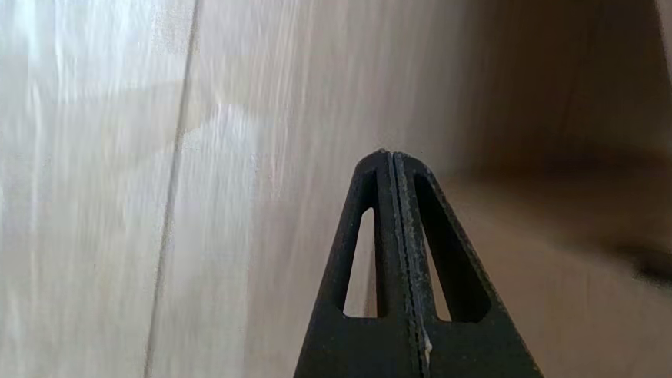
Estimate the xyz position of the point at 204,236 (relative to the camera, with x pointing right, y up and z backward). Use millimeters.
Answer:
(-44, -16, -167)

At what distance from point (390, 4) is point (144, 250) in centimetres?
12.0

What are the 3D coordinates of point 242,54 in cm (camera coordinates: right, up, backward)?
(-2.9, 4.2, -15.9)

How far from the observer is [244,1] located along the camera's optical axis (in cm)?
15.5

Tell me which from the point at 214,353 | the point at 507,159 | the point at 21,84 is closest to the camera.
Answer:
the point at 21,84

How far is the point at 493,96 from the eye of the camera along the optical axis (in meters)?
0.224

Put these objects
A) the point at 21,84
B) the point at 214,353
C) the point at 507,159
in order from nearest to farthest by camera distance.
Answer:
the point at 21,84 → the point at 214,353 → the point at 507,159

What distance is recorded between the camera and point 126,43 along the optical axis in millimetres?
139

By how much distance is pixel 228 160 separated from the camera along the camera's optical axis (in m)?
0.165

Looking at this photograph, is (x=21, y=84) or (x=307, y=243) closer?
(x=21, y=84)

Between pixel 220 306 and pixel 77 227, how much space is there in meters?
0.056

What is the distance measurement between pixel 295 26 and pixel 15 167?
9.2cm

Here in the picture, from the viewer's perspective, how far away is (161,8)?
142mm

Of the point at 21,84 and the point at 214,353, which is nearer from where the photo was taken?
the point at 21,84

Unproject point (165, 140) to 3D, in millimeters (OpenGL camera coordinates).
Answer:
(-51, 14, -152)

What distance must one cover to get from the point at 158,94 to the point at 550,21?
0.593 ft

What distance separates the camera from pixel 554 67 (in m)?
0.240

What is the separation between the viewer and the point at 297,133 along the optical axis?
177 mm

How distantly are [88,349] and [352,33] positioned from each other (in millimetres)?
135

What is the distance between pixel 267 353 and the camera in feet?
0.639

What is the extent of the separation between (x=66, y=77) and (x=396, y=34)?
0.112m

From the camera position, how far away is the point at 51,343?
0.148 meters
